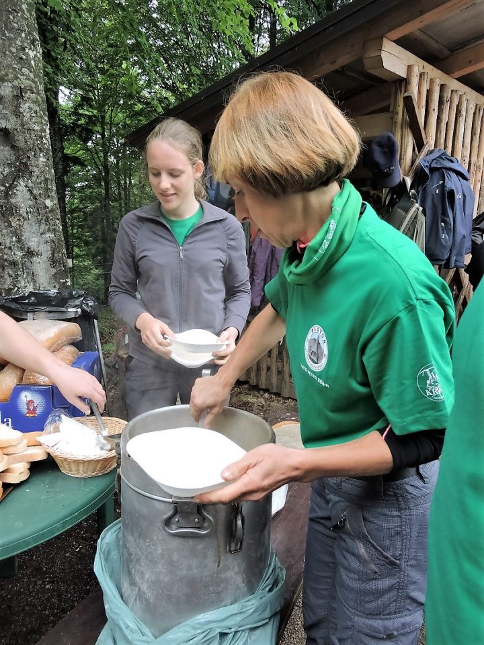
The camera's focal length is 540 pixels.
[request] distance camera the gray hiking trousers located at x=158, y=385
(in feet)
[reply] Roughly 6.7 feet.
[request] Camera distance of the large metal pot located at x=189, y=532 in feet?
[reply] Its depth is about 3.4 feet.
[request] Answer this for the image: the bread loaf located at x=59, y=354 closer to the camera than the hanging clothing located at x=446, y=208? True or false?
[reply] True
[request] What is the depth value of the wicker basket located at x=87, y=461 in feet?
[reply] Roughly 4.5 feet.
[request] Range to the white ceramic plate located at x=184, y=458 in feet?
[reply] Looks like 3.6 feet.
